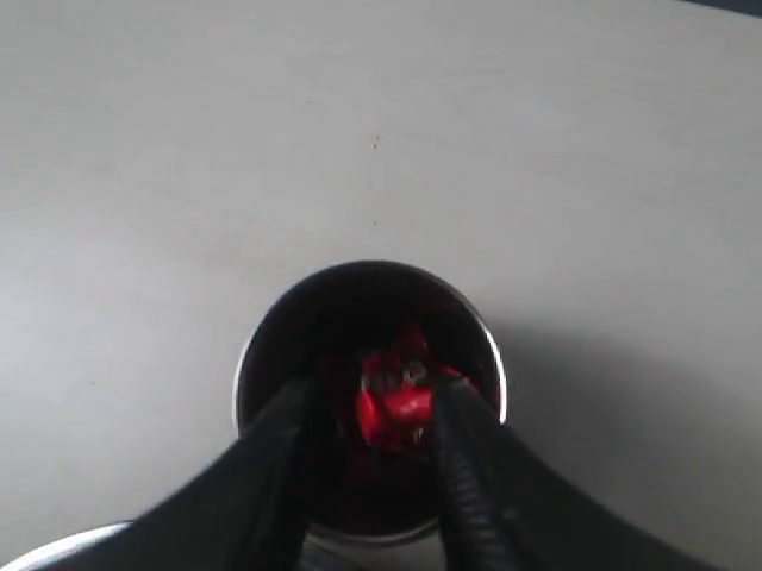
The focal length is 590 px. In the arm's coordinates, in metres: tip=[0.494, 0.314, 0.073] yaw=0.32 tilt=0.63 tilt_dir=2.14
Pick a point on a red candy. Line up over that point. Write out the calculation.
Red candy: at (399, 406)
Spot straight below the gripper: (400, 415)
Offset right in the picture: about 0.000 m
Offset up in the picture: about 0.002 m
Picture right, in the arm's axes = (cos(yaw), sin(yaw)) = (cos(0.32), sin(0.32)) = (0.949, 0.315)
Picture up, in the arm's axes = (-sin(yaw), cos(yaw)) = (-0.315, 0.949)
Move = offset right * picture right + offset up * picture up = 0.000 * (0.949, 0.315) + 0.002 * (-0.315, 0.949) = (-0.001, 0.002) m
New position = tip + move = (0.494, 0.314) + (-0.001, 0.002) = (0.493, 0.316) m
Length of the move = sqrt((-0.001)^2 + 0.002^2) = 0.002 m
Already lined up (within 0.02 m)? 0.002 < 0.02, so yes
